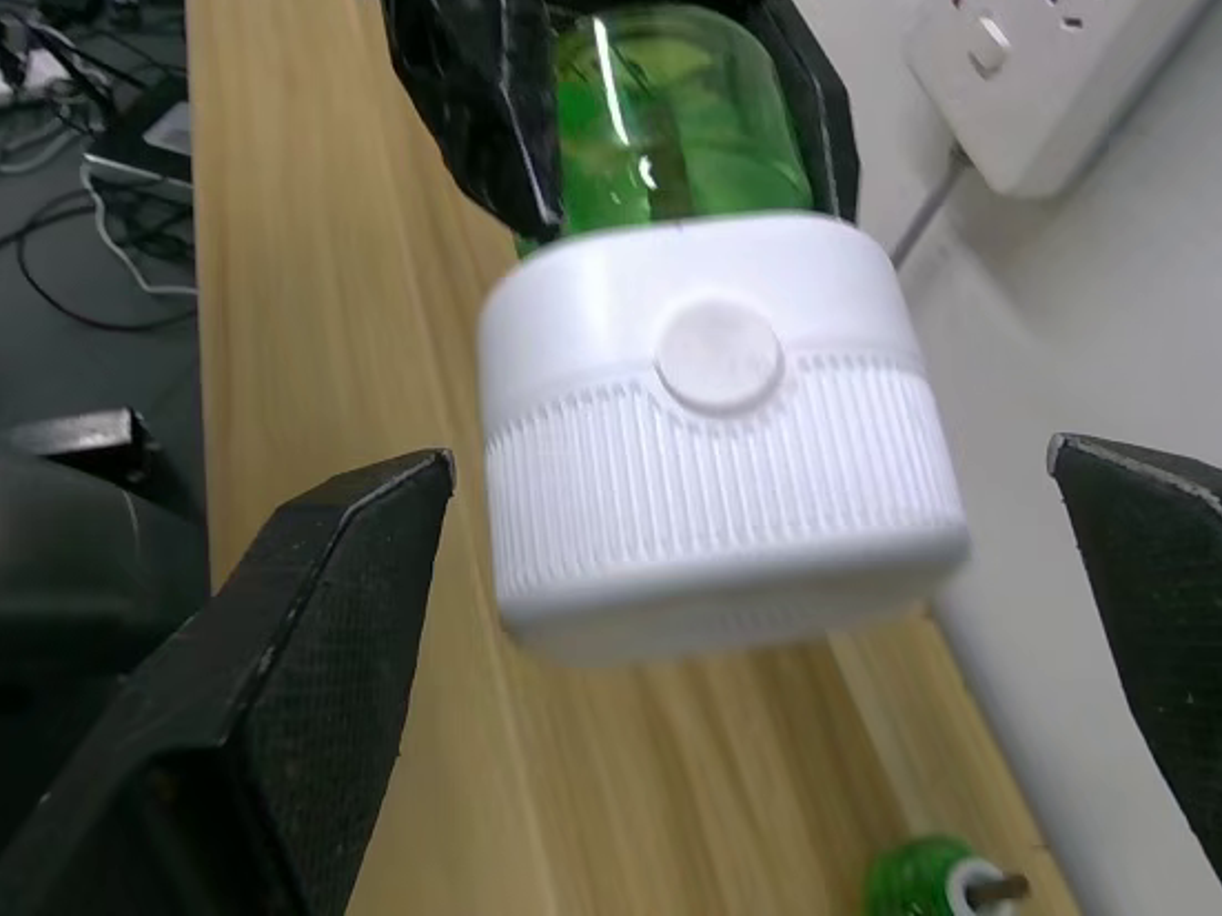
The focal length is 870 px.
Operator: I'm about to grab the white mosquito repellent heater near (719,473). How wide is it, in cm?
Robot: Maybe 5.1 cm.
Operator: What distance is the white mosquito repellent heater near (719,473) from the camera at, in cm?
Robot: Around 8.7 cm.
